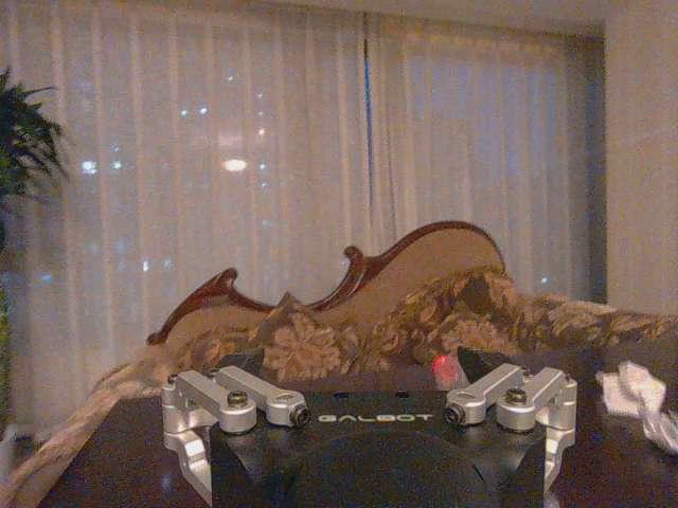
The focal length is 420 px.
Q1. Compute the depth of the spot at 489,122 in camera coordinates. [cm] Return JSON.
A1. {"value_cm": 285}

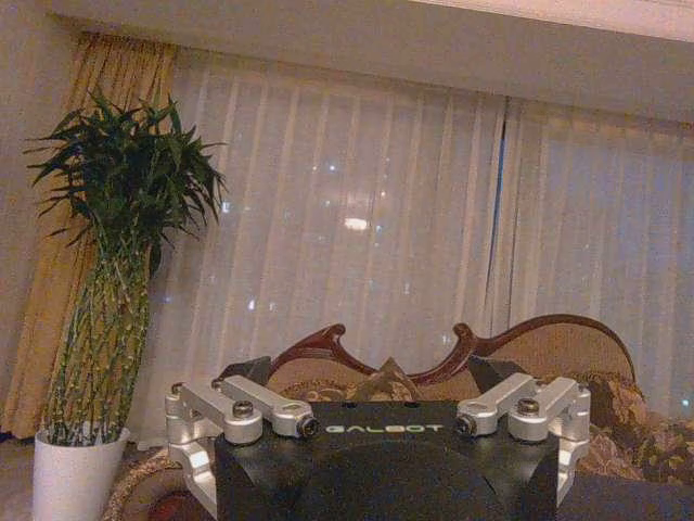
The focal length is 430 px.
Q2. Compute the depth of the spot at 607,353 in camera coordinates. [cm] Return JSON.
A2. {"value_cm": 192}

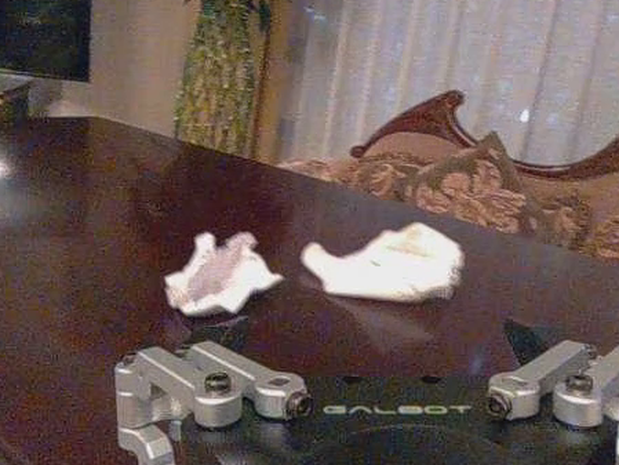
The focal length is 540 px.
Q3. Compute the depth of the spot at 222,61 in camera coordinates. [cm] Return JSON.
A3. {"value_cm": 214}

